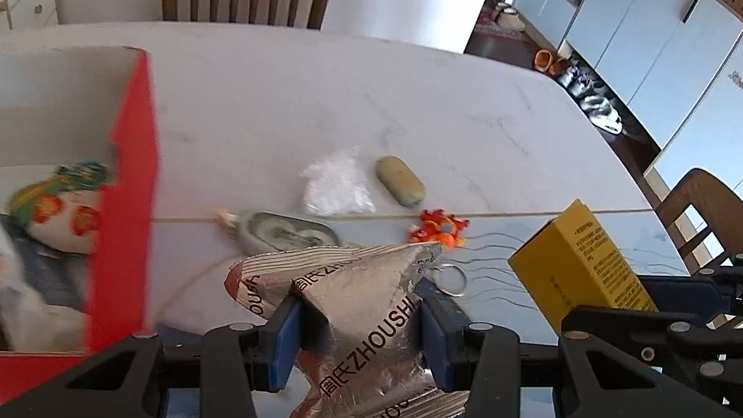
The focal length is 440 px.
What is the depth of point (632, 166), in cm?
198.0
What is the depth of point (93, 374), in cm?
7.6
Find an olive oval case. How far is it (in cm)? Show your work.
Position in the image: (400, 180)
Edge pixels: (380, 158), (419, 203)
Apparent span = √((419 − 380)² + (203 − 158)²) = 60 px
Actual span ≈ 5.3 cm
Depth = focal length × actual span ÷ apparent span = 440 × 5.3 ÷ 60 = 38.9 cm
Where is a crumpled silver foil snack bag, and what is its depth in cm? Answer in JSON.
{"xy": [358, 309], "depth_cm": 14.2}
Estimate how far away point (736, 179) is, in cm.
140.1
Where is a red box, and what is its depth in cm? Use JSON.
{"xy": [129, 191], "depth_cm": 23.1}
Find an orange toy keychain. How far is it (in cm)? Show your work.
Position in the image: (438, 228)
Edge pixels: (418, 224), (463, 232)
Apparent span = √((463 − 418)² + (232 − 224)²) = 46 px
Actual span ≈ 3.7 cm
Depth = focal length × actual span ÷ apparent span = 440 × 3.7 ÷ 46 = 35.4 cm
